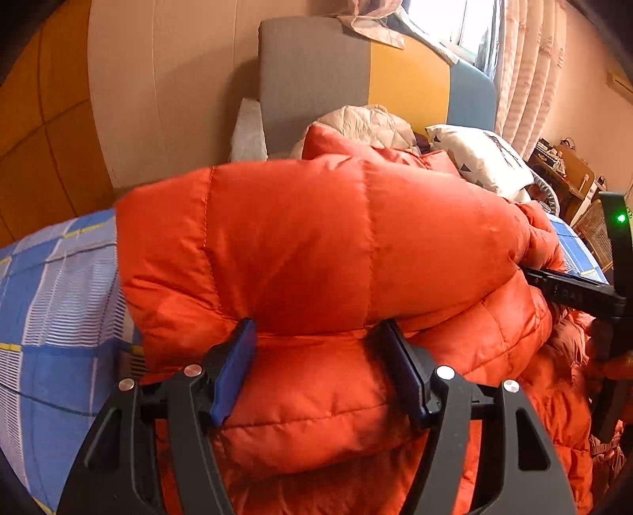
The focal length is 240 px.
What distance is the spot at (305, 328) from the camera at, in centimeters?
10.7 centimeters
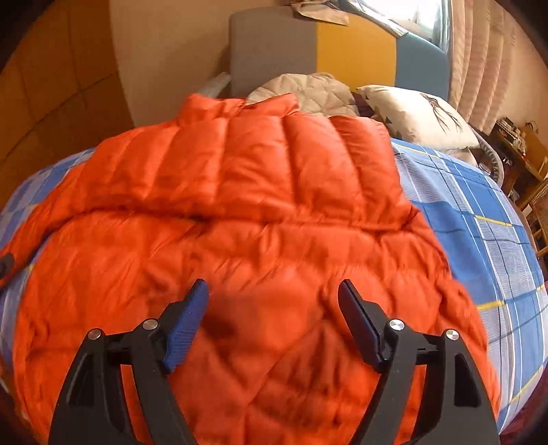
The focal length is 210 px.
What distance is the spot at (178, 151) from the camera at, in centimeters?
20.9 centimeters
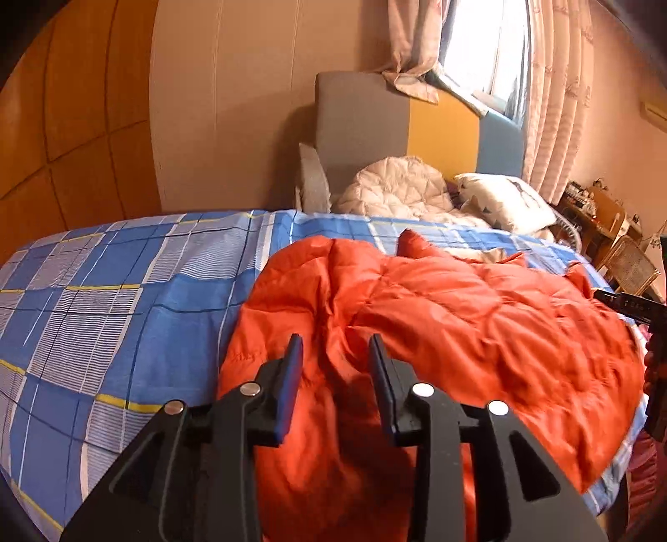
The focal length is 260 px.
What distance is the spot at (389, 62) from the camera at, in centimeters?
82.0 centimeters
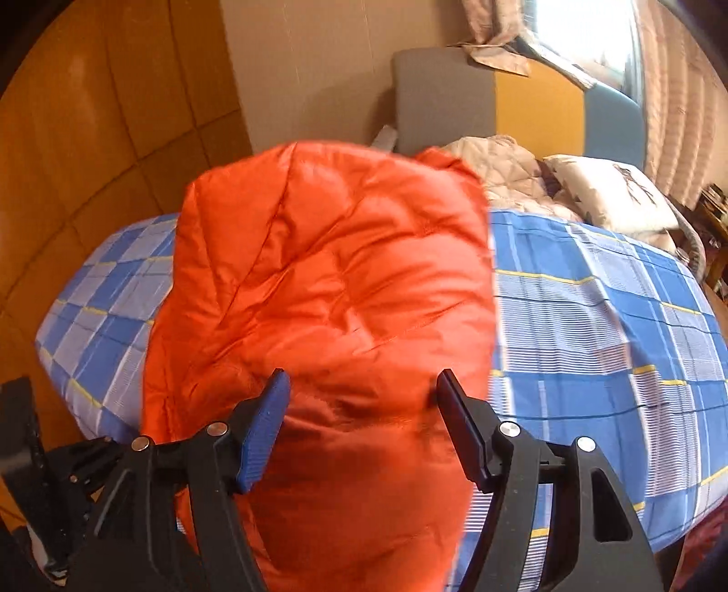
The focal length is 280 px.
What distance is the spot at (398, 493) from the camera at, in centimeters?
9.6 centimeters
